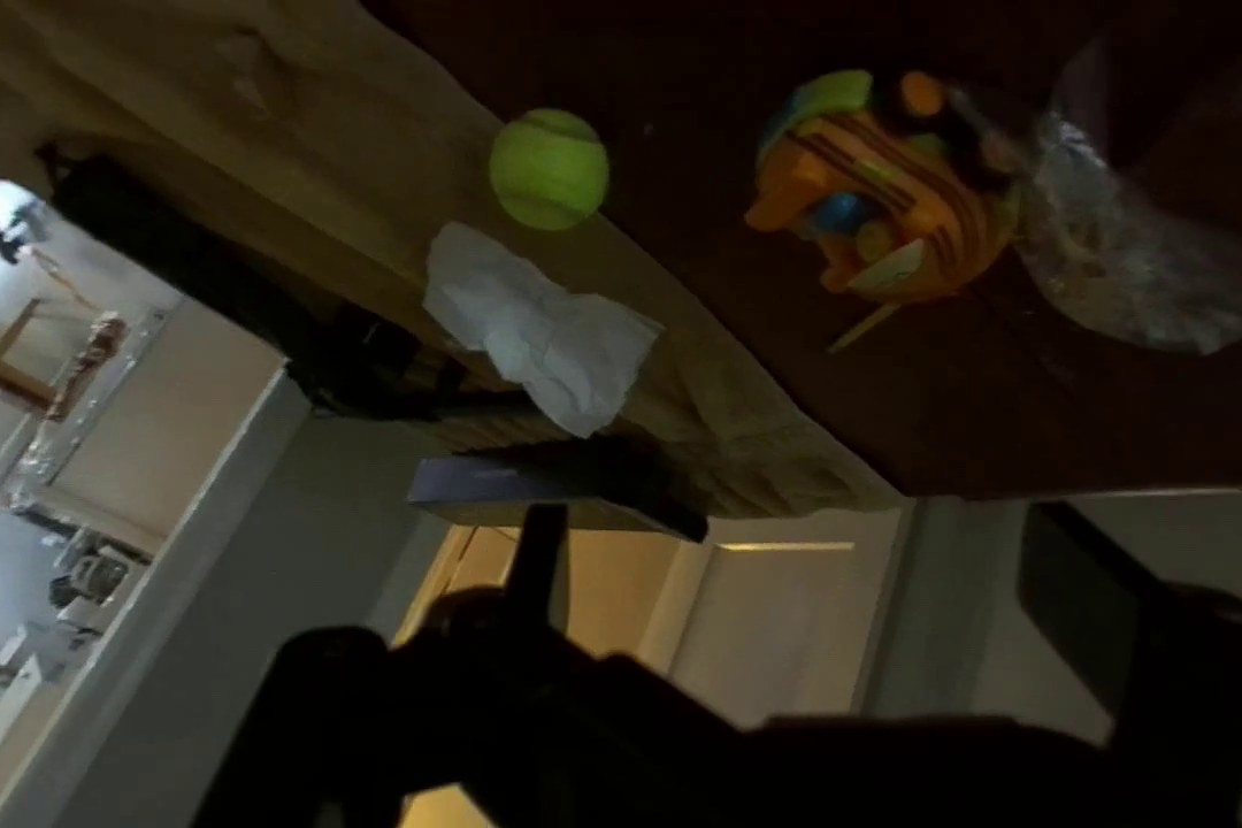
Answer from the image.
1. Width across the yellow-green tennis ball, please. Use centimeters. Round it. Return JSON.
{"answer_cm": 6}
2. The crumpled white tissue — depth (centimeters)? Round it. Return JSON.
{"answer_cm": 59}
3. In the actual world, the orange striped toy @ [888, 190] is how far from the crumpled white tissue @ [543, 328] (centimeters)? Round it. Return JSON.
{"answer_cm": 30}
